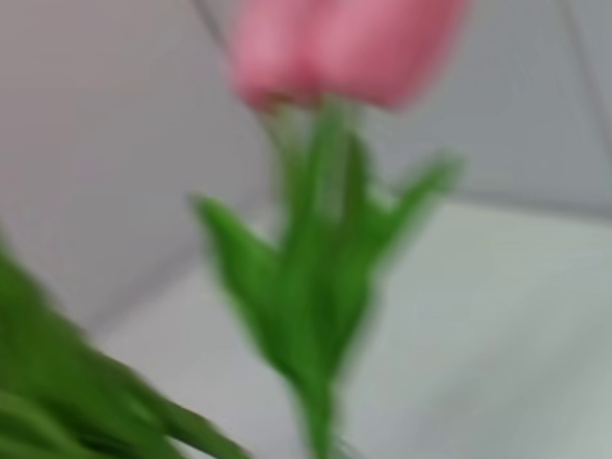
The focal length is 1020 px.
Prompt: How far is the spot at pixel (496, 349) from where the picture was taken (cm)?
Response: Around 58.8 centimeters.

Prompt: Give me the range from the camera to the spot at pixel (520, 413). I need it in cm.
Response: It's 54.5 centimeters away.

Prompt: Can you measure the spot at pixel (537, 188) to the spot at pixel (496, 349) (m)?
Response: roughly 0.186 meters

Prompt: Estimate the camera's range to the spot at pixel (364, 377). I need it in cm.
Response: 62.6 centimeters, roughly.

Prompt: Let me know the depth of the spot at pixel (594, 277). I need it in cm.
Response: About 59.5 centimeters.

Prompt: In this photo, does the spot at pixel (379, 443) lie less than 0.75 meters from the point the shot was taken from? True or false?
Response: True

